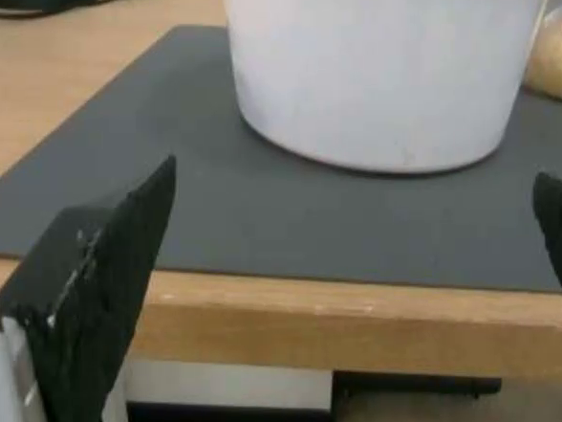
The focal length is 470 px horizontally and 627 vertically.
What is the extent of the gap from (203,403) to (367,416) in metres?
0.409

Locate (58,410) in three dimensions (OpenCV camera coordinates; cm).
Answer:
(-3.8, 2.6, 8.3)

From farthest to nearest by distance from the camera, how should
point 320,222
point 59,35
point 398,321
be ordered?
point 59,35
point 320,222
point 398,321

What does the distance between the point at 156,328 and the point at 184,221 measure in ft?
0.147

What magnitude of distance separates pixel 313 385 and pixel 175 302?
946 mm

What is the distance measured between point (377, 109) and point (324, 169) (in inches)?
1.92

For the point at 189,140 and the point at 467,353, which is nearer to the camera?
the point at 467,353

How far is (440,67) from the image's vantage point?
0.787 ft

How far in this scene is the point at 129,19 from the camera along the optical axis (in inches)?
23.10

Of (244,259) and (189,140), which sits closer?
(244,259)

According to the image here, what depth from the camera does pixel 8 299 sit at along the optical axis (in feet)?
0.272

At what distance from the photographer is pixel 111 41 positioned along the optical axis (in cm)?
50.2

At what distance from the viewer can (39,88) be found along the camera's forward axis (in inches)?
15.13

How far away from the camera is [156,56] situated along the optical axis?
45.7cm

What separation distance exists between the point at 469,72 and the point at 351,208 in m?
0.087

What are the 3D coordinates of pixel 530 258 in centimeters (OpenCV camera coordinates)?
(12.6, 1.8, 22.4)

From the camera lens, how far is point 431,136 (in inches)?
10.33

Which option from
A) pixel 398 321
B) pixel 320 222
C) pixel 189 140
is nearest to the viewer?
pixel 398 321

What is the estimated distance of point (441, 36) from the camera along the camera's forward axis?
230 mm

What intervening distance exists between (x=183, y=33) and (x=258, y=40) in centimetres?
29.5

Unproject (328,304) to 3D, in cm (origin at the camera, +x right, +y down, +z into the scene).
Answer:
(2.1, 3.1, 20.5)

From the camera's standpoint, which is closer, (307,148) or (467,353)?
(467,353)

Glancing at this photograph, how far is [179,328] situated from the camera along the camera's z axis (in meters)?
0.214
